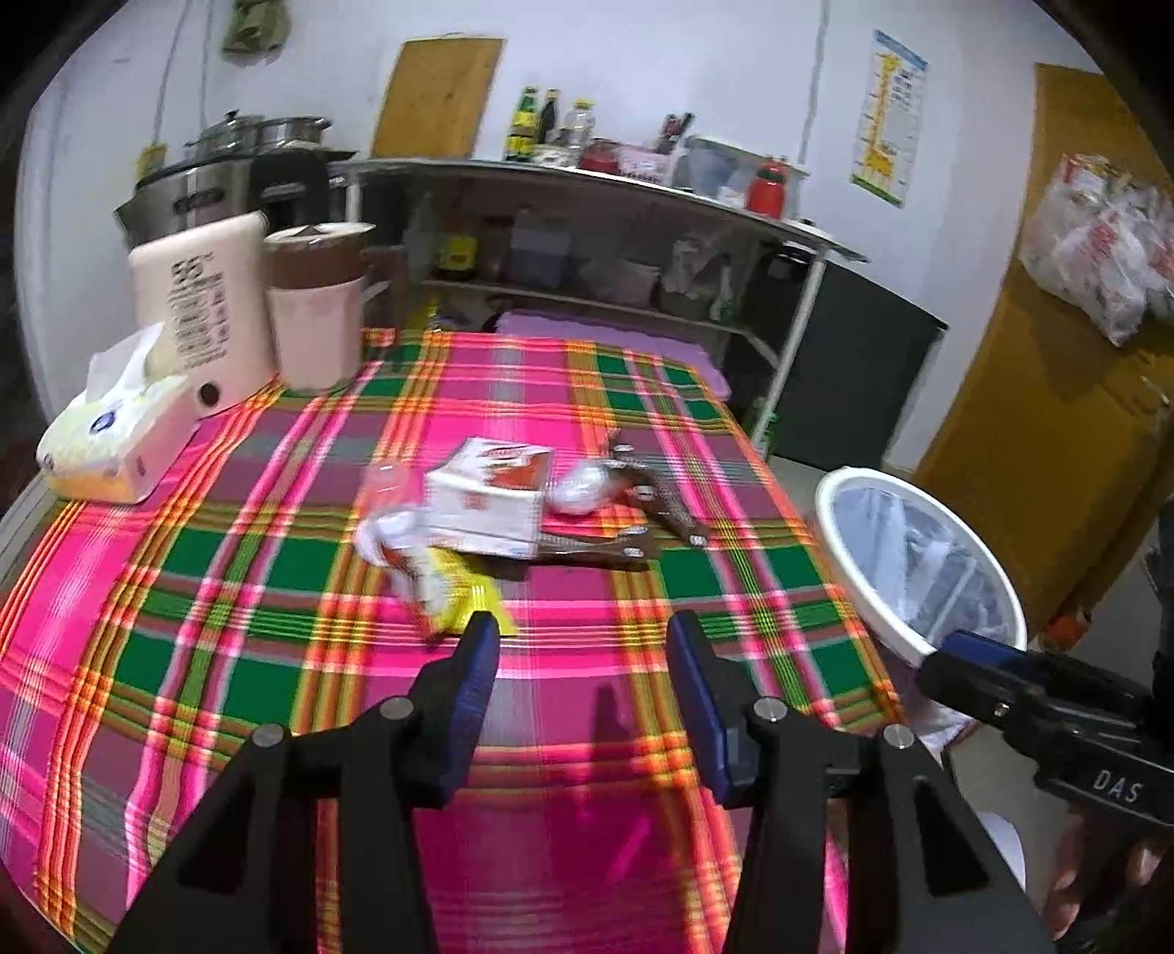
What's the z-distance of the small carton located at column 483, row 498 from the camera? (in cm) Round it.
19 cm
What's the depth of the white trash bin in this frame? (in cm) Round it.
38 cm
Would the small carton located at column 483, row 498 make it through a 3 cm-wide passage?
No
